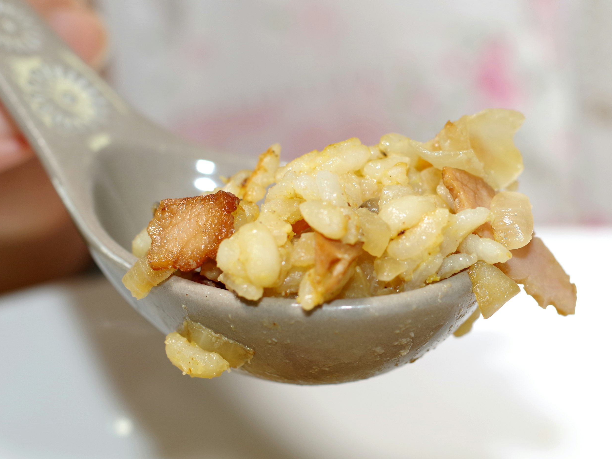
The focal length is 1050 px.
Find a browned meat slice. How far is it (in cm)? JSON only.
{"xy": [190, 230], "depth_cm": 14.3}
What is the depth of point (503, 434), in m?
0.200
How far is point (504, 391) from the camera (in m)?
0.207
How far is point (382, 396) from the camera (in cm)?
21.3
